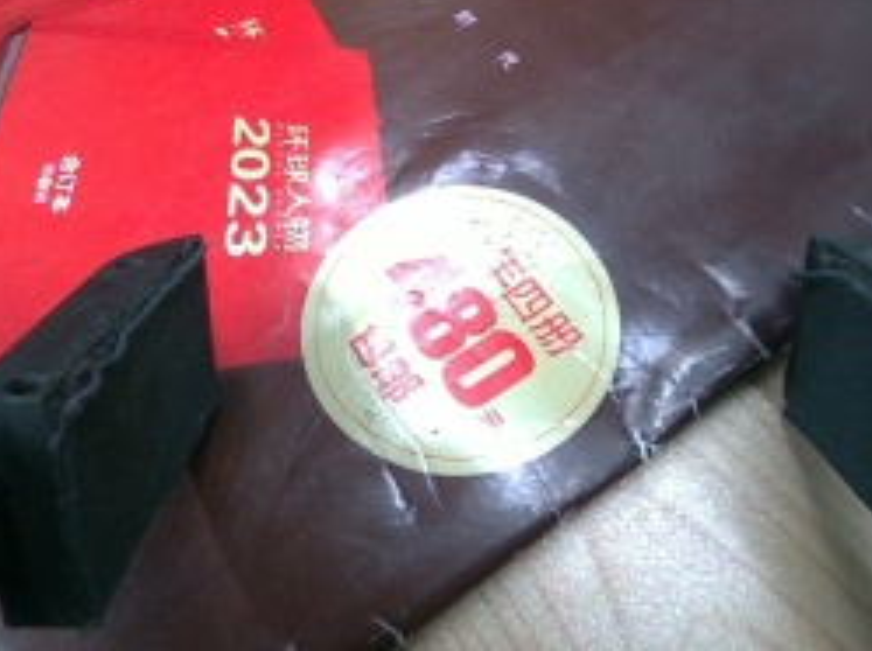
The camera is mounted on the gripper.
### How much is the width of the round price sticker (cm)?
4.3

